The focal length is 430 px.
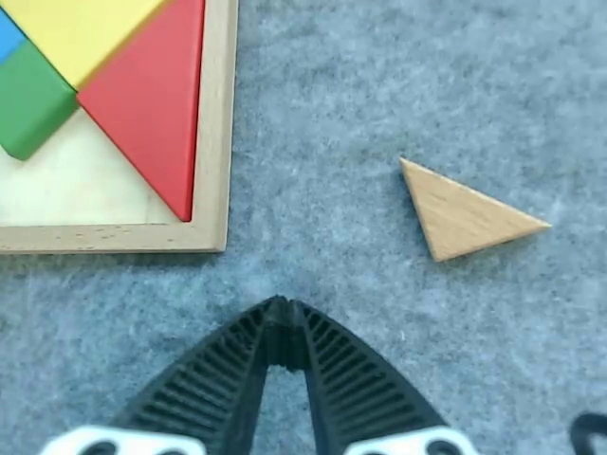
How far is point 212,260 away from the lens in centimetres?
14.6

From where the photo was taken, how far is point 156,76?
15.5 cm

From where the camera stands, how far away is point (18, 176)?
0.543 ft

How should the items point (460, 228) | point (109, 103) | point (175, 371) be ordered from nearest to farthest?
point (175, 371), point (460, 228), point (109, 103)

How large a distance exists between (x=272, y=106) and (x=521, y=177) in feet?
0.282

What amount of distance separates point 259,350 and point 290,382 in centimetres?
3.4

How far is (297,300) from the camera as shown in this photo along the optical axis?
0.451 ft

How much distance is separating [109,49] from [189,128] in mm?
48

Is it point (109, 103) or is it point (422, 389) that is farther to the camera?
point (109, 103)

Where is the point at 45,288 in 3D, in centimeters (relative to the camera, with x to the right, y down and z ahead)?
(-9.8, 2.2, 15.6)

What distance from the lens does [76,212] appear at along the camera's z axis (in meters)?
0.158

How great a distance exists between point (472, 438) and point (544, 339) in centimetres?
3.6

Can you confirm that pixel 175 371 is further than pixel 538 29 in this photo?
No

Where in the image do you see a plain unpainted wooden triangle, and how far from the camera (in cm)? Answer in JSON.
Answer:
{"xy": [466, 212], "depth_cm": 12.6}

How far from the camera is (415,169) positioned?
132 millimetres

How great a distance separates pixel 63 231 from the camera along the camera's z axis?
15.3cm

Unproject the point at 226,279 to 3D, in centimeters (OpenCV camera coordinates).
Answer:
(-3.0, 1.7, 14.4)

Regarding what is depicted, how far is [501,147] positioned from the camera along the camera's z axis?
135 millimetres
